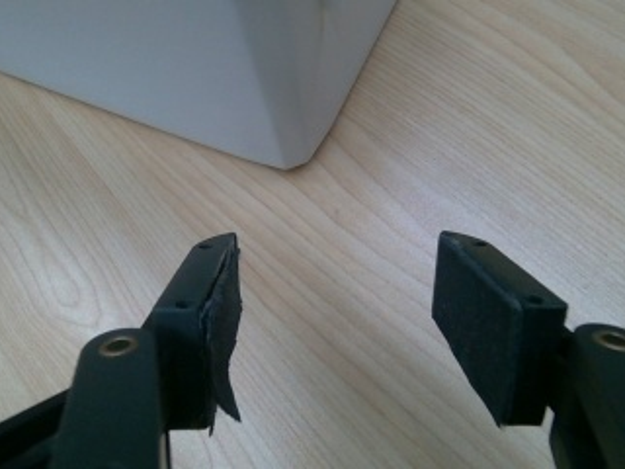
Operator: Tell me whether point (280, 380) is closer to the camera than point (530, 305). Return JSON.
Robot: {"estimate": false}
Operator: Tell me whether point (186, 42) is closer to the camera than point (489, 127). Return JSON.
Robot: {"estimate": true}
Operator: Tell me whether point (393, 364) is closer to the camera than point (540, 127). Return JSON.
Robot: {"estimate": true}
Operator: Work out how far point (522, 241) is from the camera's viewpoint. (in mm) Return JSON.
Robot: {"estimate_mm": 167}
